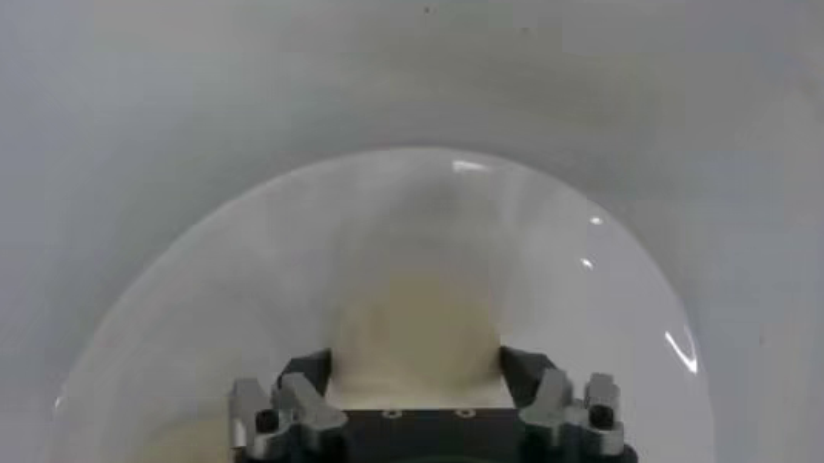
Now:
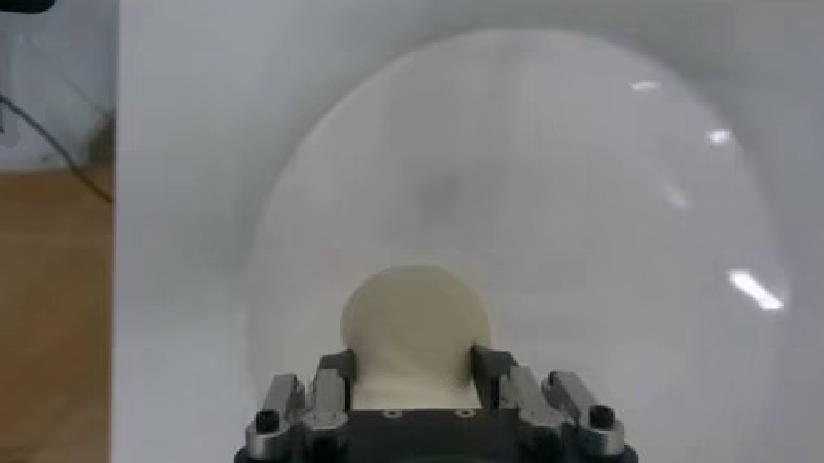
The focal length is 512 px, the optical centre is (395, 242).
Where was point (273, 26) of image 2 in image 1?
[103, 125]
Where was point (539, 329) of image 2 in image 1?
out of view
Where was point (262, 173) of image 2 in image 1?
[87, 315]
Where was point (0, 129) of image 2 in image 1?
out of view
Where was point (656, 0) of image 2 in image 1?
[585, 98]
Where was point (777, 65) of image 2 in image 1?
[712, 170]
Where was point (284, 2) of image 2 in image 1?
[118, 93]
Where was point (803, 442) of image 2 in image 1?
out of view
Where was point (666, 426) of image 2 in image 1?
out of view
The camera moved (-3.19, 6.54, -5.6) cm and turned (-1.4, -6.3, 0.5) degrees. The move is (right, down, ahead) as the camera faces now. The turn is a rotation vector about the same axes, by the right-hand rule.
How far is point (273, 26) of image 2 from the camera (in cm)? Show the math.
Match in image 1: (103, 125)
Lens distortion: small
With the camera's turn undone = (103, 125) rotated by (1.4, 6.3, -0.5) degrees = (171, 121)
Parallax in x = 171 − 273 = -102 px
Pixels from centre = 171 − 395 = -224 px
Depth = (focal length × move right − pixels from centre × move ahead) / parallax = (512 × (-3.19) − (-224) × (-5.6)) / (-102) = (-1633.28 − 1254.4) / (-102) = -2887.68 / (-102) = 28.3 cm
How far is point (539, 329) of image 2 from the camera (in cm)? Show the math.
Match in image 1: out of view, so can't triangulate
Depth by eye ≈ 31.3 cm
